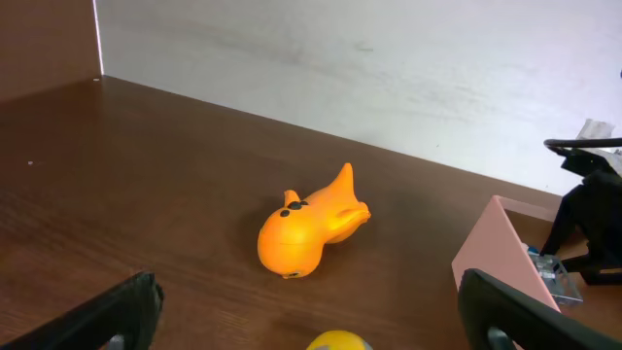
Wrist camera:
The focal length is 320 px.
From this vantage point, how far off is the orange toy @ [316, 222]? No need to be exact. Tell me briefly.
Maybe 298 mm.
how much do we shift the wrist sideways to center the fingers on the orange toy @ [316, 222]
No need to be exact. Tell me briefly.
Approximately 4 mm right.
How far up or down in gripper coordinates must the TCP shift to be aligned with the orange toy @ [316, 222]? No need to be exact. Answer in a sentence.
The gripper should go 98 mm down.
